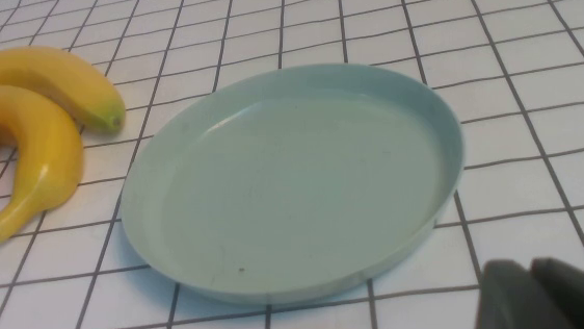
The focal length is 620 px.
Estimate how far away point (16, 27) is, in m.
0.602
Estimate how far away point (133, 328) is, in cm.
29.2
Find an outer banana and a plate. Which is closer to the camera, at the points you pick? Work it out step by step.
Outer banana: at (22, 116), depth: about 39.9 cm
Plate: at (298, 180), depth: about 34.2 cm
Compare the depths: 34.2 < 39.9
Answer: plate
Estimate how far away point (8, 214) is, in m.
0.352
